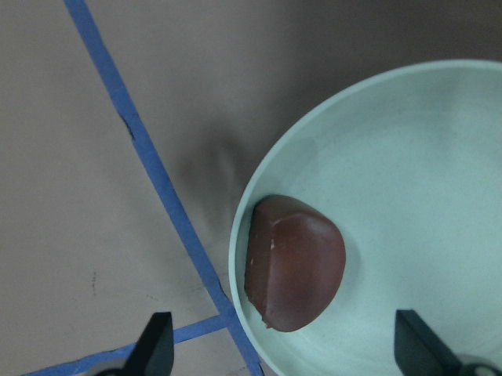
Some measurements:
Q1. How much reach is still needed along the approach axis to get level with the plate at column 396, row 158?
A1. Approximately 3.1 cm

Q2. Is the plate sitting left or right of the fingertips?
A2. Right

Q3. Where is the plate vertically relative to where my hand is pointing, in the wrist camera image?
A3. 7.0 cm up

